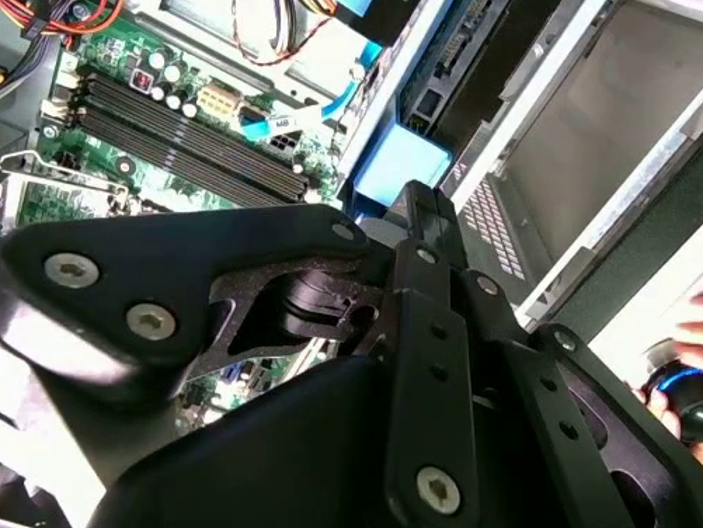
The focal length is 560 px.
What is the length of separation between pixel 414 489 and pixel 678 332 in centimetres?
40.3

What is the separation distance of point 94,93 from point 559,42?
250mm

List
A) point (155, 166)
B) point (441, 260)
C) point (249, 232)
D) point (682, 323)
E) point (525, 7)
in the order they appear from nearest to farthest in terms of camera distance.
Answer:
1. point (249, 232)
2. point (441, 260)
3. point (525, 7)
4. point (155, 166)
5. point (682, 323)

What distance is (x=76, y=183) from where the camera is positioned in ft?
1.077

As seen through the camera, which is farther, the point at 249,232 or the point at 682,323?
the point at 682,323

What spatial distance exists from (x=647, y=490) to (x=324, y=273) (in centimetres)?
7.2

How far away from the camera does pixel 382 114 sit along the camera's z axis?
17.8 cm

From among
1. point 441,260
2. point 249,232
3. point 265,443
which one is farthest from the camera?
point 441,260

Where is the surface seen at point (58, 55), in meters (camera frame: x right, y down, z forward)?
(-0.156, -0.111, 0.303)

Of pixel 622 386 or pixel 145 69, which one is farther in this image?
pixel 145 69

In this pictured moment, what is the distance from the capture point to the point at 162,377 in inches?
2.77

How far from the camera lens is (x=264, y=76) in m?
0.310

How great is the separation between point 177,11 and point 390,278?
0.250 m

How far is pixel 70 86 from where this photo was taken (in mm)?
292

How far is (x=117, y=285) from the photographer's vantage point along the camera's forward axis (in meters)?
0.075

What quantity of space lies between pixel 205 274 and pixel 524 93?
0.122m

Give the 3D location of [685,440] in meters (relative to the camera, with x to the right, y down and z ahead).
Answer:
(0.247, 0.131, 0.394)

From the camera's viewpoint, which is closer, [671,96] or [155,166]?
[671,96]

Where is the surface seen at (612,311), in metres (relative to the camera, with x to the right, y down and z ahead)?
(0.088, 0.016, 0.183)

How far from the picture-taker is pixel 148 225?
89 millimetres

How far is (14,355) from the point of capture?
0.231ft

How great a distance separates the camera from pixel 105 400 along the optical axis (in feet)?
0.234
